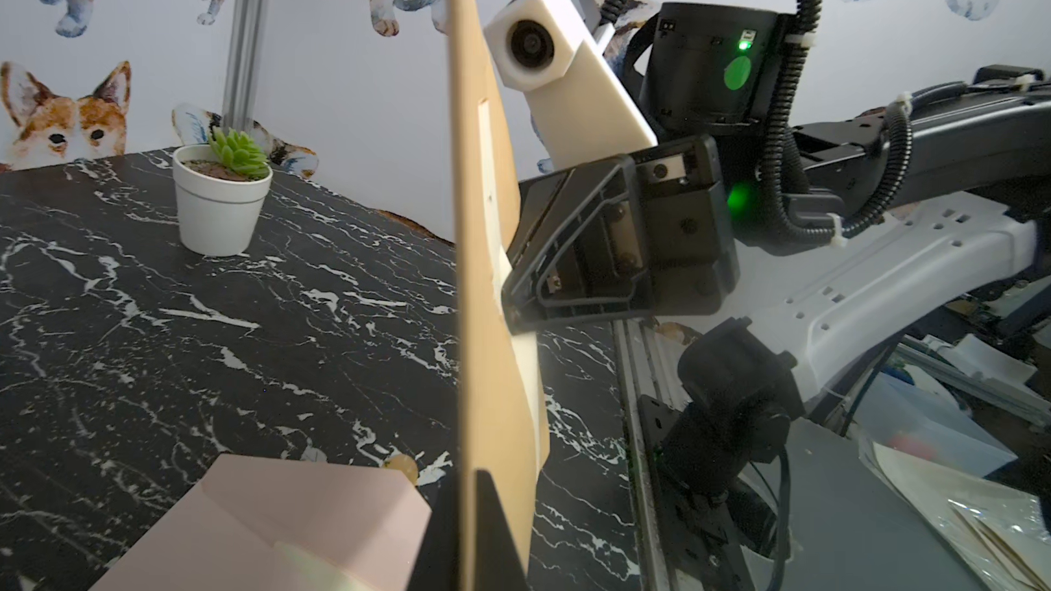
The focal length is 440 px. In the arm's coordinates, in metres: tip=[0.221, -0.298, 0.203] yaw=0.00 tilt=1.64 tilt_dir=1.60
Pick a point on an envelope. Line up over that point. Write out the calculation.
Envelope: pixel (276, 558)
Going straight down, the gripper lands at: (469, 493)
Error right in the image ≈ -0.048 m
Error up in the image ≈ 0.095 m, after correcting for the viewing angle (in raw pixels, the point is below the landing spot)
Image right, in the arm's axes = (cos(yaw), sin(yaw)) = (cos(0.00), sin(0.00)) = (1.000, 0.000)
Image up, in the arm's axes = (-sin(yaw), cos(yaw)) = (0.000, 1.000)
Move = error right × image right + error up × image up = -0.048 × (1.000, 0.000) + 0.095 × (0.000, 1.000) = (-0.048, 0.095) m
New position = tip + move = (0.221, -0.298) + (-0.048, 0.095) = (0.173, -0.203) m
Length of the move = √((-0.048)² + 0.095²) = 0.106 m
Lined up already (within 0.02 m)? 0.106 ≥ 0.02, so no
